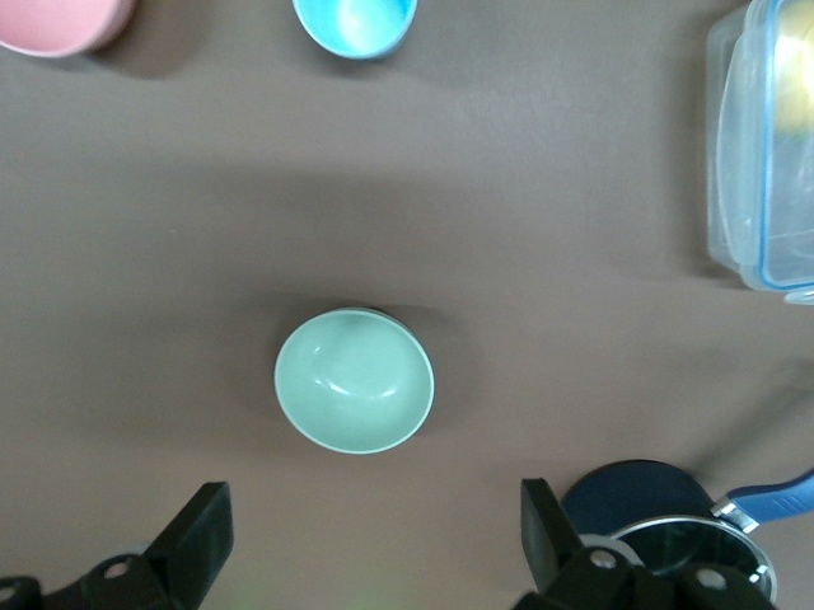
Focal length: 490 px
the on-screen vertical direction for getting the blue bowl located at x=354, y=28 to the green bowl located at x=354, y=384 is down
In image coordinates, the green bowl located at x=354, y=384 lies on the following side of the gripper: left.
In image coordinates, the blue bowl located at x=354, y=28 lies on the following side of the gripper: left.
